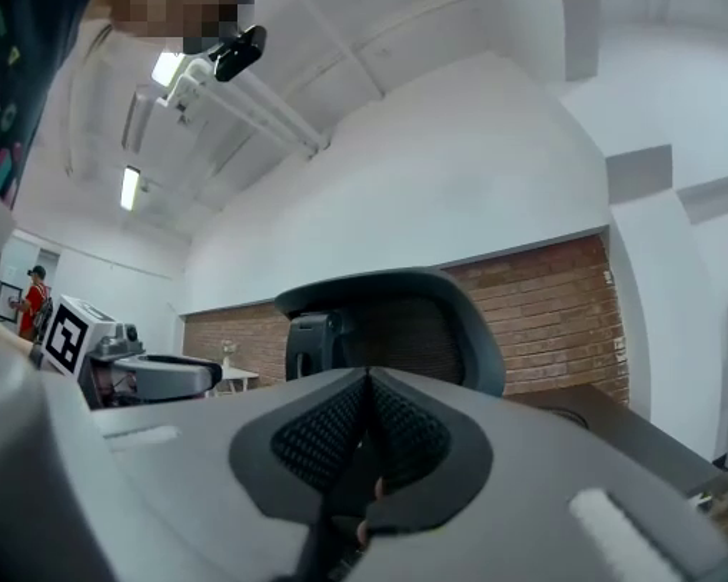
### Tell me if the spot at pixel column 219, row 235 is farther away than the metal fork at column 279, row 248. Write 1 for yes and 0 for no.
No metal fork visible

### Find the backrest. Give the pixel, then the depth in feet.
column 409, row 323, 0.7 feet

